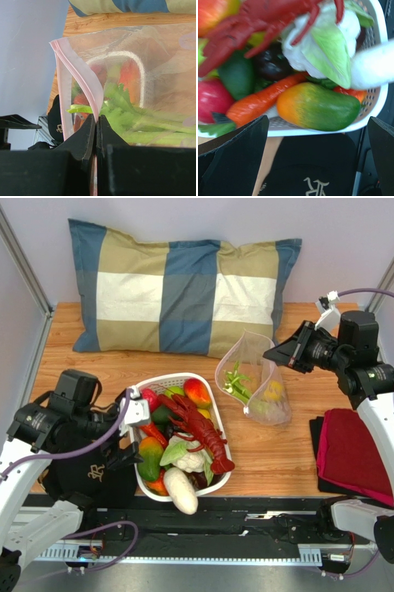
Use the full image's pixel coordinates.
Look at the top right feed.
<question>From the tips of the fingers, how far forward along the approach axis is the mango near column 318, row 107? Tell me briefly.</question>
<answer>Approx. 6.4 cm.</answer>
